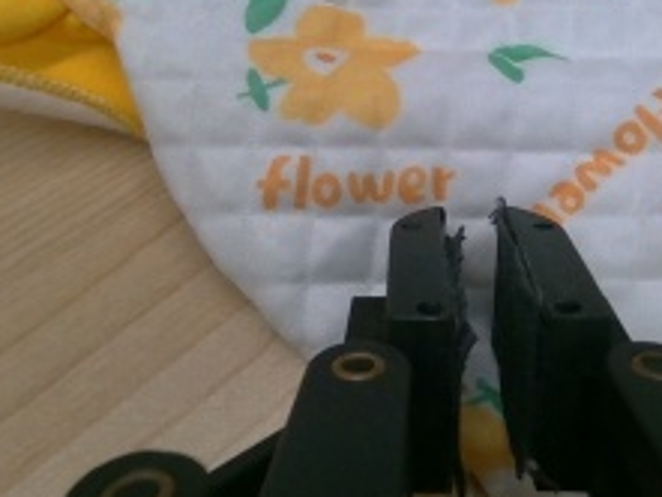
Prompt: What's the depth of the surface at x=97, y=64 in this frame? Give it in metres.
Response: 0.130

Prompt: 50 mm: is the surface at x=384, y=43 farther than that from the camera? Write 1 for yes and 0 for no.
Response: 1

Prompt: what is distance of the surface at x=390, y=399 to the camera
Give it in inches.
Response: 2.5

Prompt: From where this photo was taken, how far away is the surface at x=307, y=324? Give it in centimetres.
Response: 9.6

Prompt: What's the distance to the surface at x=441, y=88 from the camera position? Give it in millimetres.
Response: 93

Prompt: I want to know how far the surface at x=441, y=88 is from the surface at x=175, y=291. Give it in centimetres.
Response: 6.3

